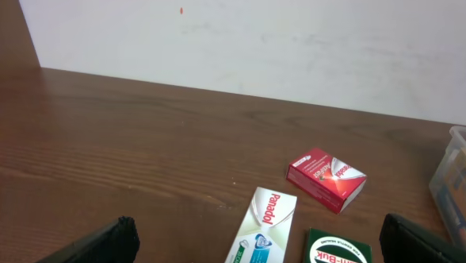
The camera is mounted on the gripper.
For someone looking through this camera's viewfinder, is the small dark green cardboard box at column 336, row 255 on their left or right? Right
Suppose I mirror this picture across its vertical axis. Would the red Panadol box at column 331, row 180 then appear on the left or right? Left
